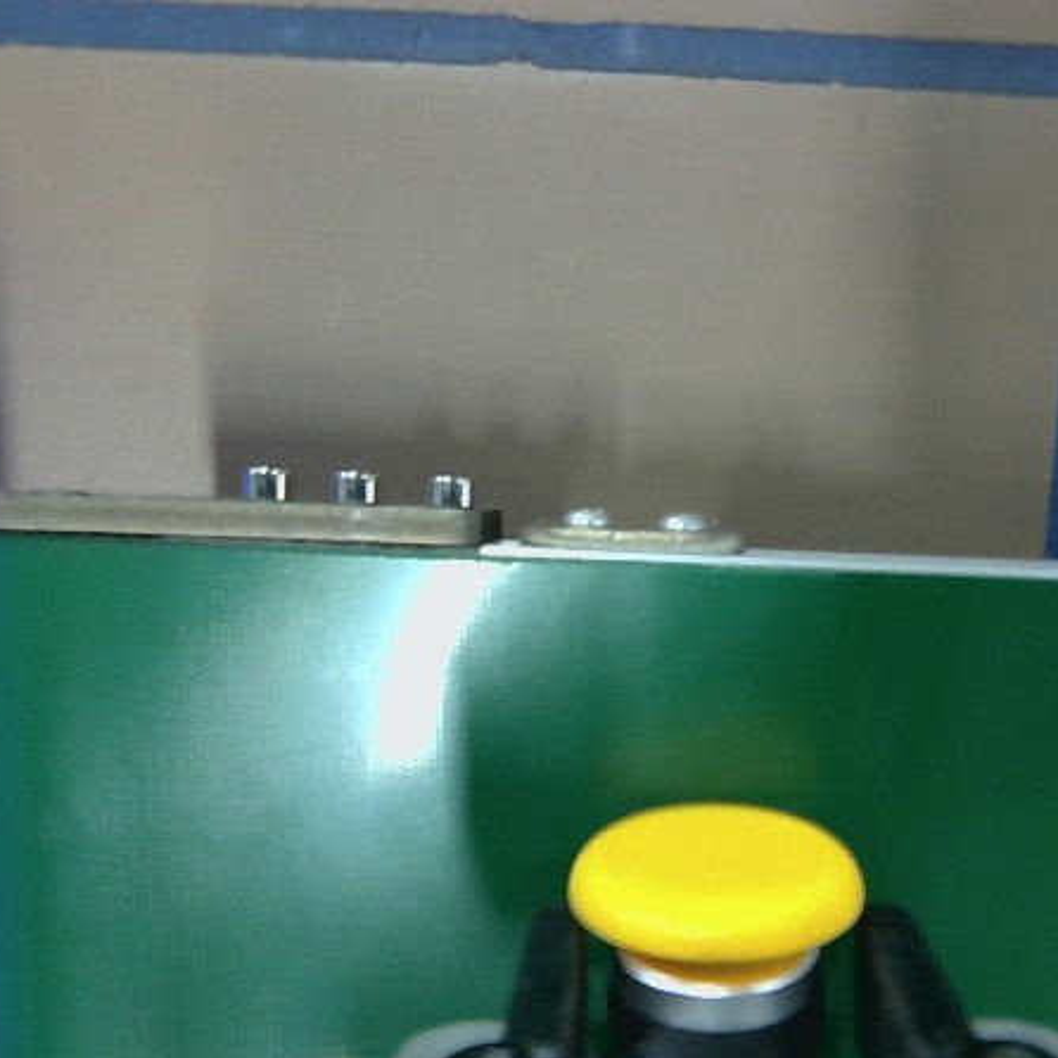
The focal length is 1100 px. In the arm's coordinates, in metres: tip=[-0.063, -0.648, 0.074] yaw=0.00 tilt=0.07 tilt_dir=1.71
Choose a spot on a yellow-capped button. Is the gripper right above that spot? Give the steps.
Yellow-capped button: pixel (715, 871)
Where the gripper would land: (736, 968)
Offset right in the picture ≈ -0.003 m
Offset up in the picture ≈ 0.017 m
Picture right, in the arm's axes = (cos(yaw), sin(yaw)) = (cos(0.00), sin(0.00)) = (1.000, 0.000)
Picture up, in the arm's axes = (-sin(yaw), cos(yaw)) = (0.000, 1.000)
Move = offset right * picture right + offset up * picture up = -0.003 * (1.000, 0.000) + 0.017 * (0.000, 1.000) = (-0.003, 0.017) m
Goal = tip + move = (-0.063, -0.648) + (-0.003, 0.017) = (-0.066, -0.631) m
Distance to move = sqrt((-0.003)^2 + 0.017^2) = 0.017 m
Lined up (within 0.02 m)? 0.017 < 0.02, so yes
